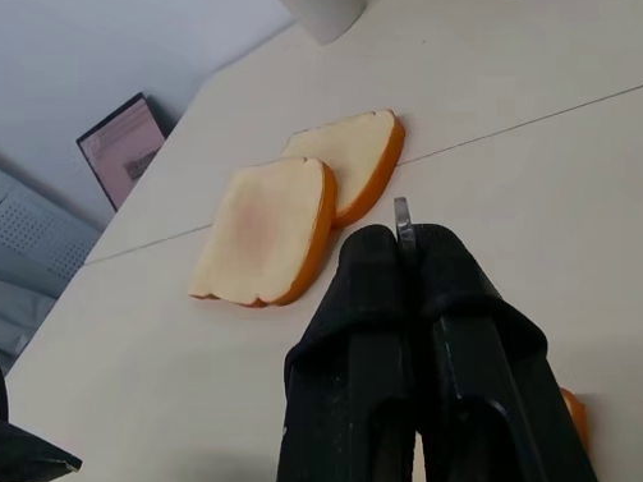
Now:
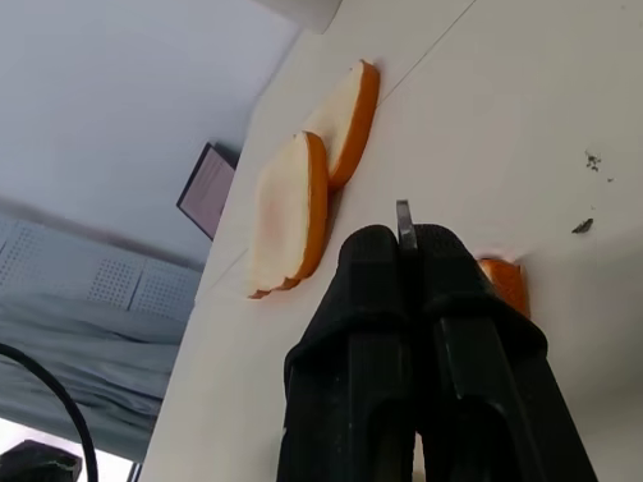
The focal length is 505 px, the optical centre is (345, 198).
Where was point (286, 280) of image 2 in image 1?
[257, 301]
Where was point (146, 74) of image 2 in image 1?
[102, 1]
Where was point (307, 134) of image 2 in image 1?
[322, 165]
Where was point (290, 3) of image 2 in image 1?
[304, 6]
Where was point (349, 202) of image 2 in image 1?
hidden
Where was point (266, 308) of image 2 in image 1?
[211, 314]
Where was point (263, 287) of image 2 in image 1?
[218, 293]
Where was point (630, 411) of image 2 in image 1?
out of view
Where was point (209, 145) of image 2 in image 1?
[140, 95]
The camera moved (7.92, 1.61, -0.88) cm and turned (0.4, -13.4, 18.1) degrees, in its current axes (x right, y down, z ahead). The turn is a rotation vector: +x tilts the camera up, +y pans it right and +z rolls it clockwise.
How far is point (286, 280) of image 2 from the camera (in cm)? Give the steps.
In image 1: (257, 301)
Lens distortion: small
Corrected for the turn = (257, 301) rotated by (-0.4, 13.4, -18.1) degrees = (411, 308)
Parallax in x = 411 - 286 = 125 px
Pixels from centre = 411 - 345 = 66 px
Depth = (focal length × move right - pixels from centre × move ahead) / parallax = (505 × 7.92 - 66 × (-0.88)) / 125 = (3999.6 - (-58.08)) / 125 = 4057.68 / 125 = 32.5 cm
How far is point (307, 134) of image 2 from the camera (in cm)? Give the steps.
In image 1: (322, 165)
Lens distortion: small
Corrected for the turn = (322, 165) rotated by (-0.4, 13.4, -18.1) degrees = (430, 158)
Parallax in x = 430 - 307 = 123 px
Pixels from centre = 430 - 345 = 85 px
Depth = (focal length × move right - pixels from centre × move ahead) / parallax = (505 × 7.92 - 85 × (-0.88)) / 123 = (3999.6 - (-74.8)) / 123 = 4074.4 / 123 = 33.1 cm
